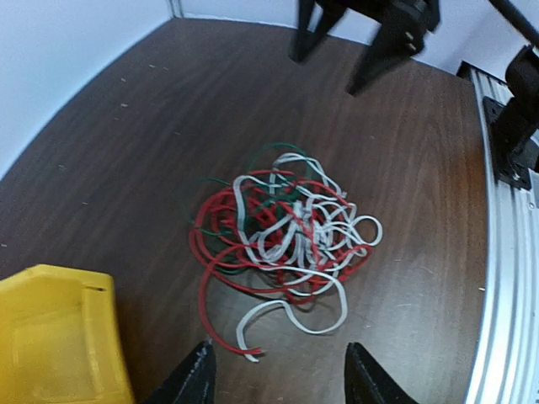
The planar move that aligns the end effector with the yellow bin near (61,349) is 220 millimeters left and 126 millimeters down.
